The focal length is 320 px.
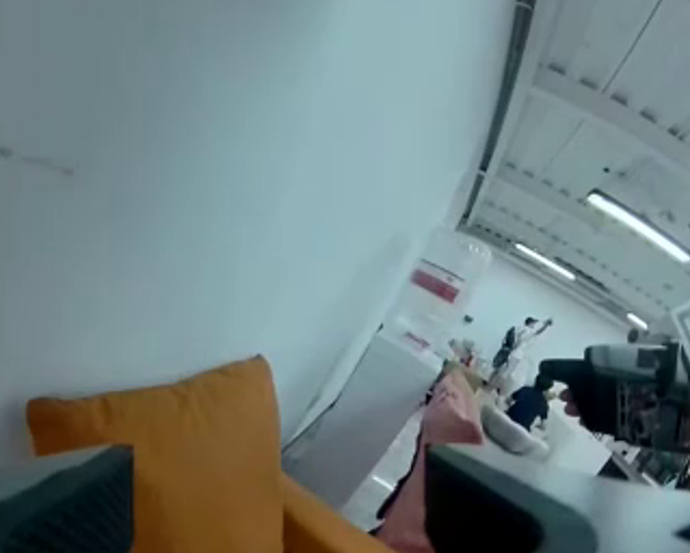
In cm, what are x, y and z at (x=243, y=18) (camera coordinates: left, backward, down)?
(7.3, -22.0, -21.3)

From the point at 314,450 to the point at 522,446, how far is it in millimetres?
3119

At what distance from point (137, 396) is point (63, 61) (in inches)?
11.17

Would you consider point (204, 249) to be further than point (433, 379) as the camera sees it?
No

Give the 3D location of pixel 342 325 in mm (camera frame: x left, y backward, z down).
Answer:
(5, -1085, 162)

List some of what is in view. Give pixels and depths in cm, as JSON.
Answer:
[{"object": "pillow", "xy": [204, 487], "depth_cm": 28.2}]

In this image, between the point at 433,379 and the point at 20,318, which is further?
the point at 433,379

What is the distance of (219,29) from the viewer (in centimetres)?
20.7

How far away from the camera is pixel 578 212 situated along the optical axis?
11.415 feet

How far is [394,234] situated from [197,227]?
887 millimetres

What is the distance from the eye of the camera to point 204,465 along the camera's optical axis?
0.292 m

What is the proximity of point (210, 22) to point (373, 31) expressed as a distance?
28.9 cm

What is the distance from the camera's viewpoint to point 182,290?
1.009 ft

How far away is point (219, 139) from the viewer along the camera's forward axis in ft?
0.865

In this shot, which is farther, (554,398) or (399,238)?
(554,398)

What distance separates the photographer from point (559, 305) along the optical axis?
18.200 feet

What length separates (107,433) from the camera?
0.204 metres

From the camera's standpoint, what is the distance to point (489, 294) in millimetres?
5894
